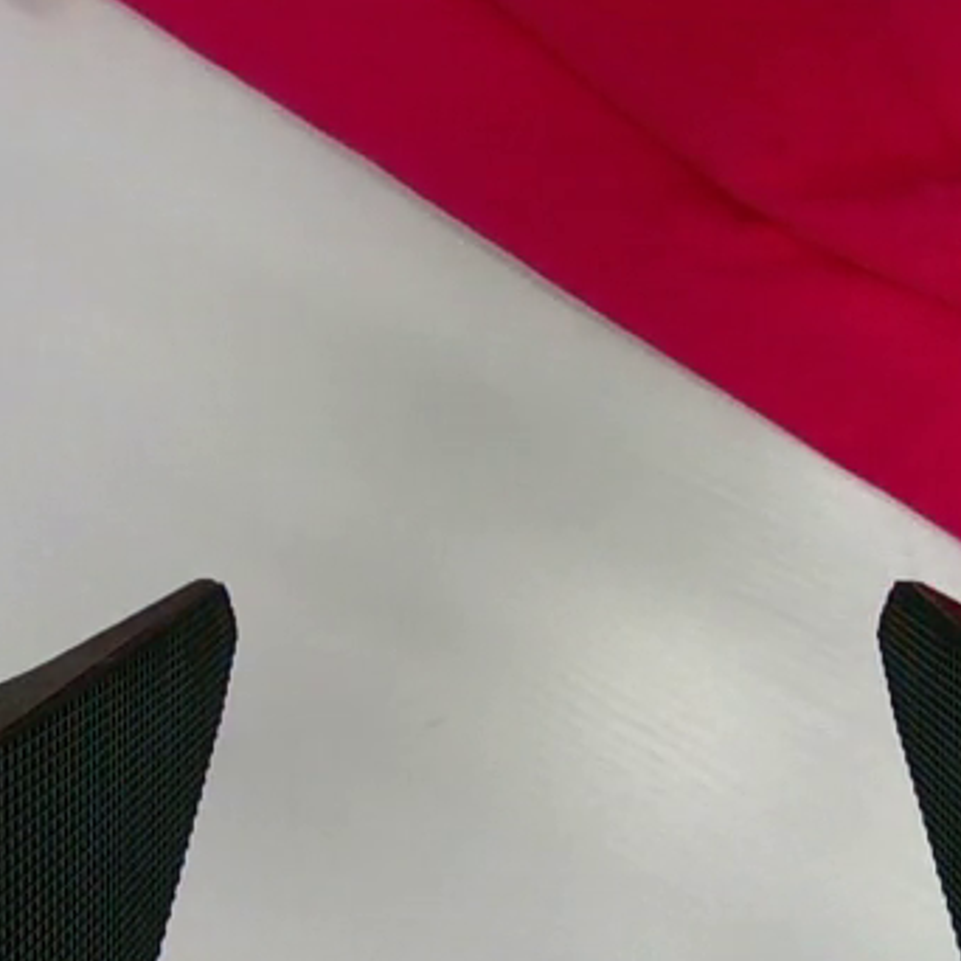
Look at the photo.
The TCP must translate sideways to align with the crimson cloth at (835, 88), by 75 millimeters to the right.
Along the tool axis, the crimson cloth sits beyond the tool tip by 190 millimeters.
